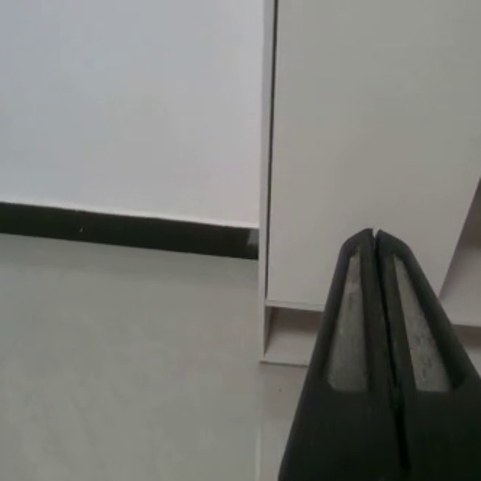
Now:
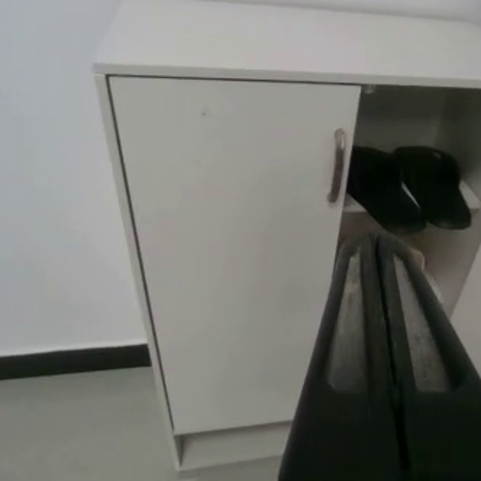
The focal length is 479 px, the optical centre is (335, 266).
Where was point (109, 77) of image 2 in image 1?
out of view
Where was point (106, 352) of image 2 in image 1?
[210, 232]
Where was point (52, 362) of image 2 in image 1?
[154, 233]
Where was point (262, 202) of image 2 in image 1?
out of view
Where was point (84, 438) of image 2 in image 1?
[172, 312]
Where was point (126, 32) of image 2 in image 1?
out of view
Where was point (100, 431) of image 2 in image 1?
[190, 309]
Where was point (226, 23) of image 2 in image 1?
out of view
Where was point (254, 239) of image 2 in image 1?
out of view
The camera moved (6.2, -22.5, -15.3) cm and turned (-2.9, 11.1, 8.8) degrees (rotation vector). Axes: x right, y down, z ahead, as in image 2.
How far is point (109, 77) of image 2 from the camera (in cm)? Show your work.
In image 1: out of view, so can't triangulate
Depth by eye: about 38.1 cm
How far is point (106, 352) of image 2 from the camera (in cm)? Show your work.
In image 1: (210, 232)
Lens distortion: small
Corrected for the turn = (210, 232) rotated by (2.9, -11.1, -8.8) degrees = (98, 233)
Parallax in y = 233 - 352 = -119 px
Pixels from centre = 233 - 266 = -33 px
Depth = (focal length * move down - pixels from centre * move ahead) / parallax = (479 * (-22.5) - (-33) * (-15.3)) / (-119) = (-10777.5 - 504.9) / (-119) = -11282.4 / (-119) = 94.8 cm
